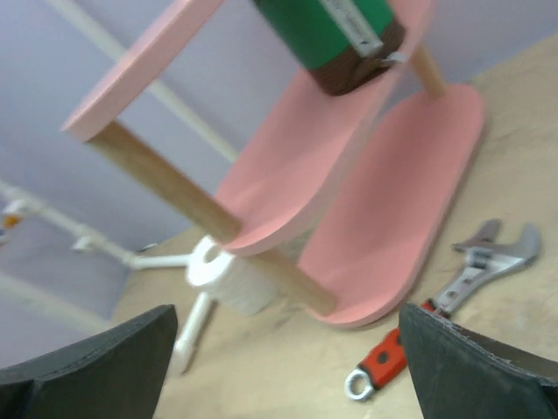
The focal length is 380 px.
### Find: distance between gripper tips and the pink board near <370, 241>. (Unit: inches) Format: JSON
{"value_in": 13.6}

